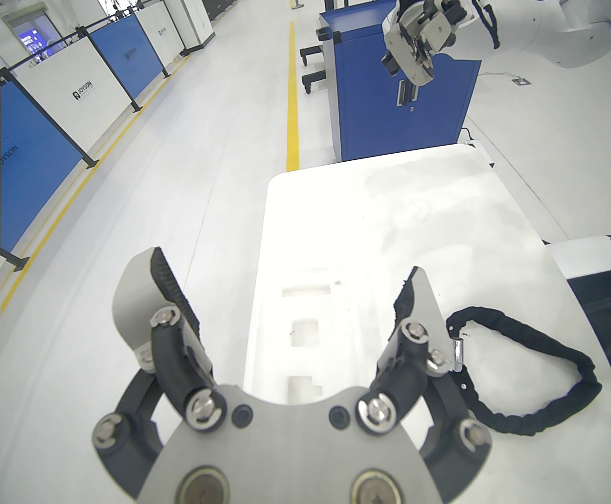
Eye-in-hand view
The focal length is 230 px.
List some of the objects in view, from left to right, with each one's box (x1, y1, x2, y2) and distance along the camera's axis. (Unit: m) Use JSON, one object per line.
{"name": "white barrier panel", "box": [15, 39, 130, 150], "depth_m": 2.342}
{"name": "blue barrier panel", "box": [91, 15, 163, 98], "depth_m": 3.011}
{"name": "white barrier panel", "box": [136, 2, 185, 67], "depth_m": 3.563}
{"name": "blue metal cabinet", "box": [320, 0, 480, 161], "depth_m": 1.077}

